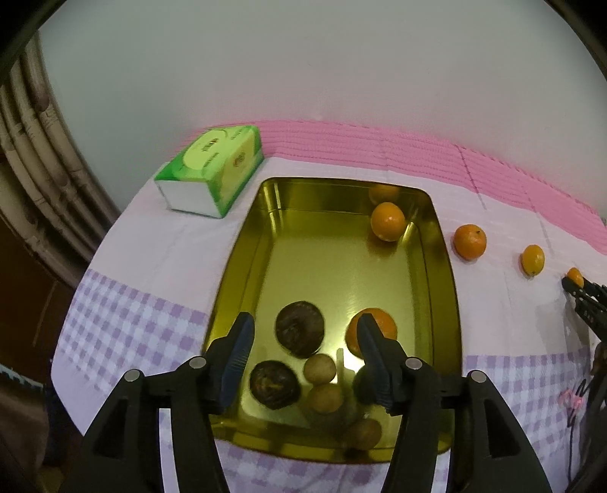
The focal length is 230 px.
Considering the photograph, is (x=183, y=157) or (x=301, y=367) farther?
(x=183, y=157)

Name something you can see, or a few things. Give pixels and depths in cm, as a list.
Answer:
- gold tin (243, 243): 19.5 cm

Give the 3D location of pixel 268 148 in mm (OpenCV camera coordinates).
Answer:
(-59, -179, 351)

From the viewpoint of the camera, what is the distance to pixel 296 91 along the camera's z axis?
0.352 metres

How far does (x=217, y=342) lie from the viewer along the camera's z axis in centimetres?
8.8

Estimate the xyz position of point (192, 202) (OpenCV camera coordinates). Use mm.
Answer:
(-136, -67, 258)

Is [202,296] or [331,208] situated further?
[331,208]

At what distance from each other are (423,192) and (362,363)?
6.70 inches

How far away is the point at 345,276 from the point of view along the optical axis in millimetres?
214

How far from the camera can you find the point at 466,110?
0.285 metres

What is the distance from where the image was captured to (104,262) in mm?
243

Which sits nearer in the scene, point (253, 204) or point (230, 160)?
point (253, 204)

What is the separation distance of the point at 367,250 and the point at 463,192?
0.653 ft

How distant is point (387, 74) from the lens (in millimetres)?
287

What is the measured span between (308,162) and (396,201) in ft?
0.504

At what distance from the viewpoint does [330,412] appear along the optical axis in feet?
0.459

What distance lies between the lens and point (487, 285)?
0.642ft

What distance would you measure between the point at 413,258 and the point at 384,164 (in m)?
0.168
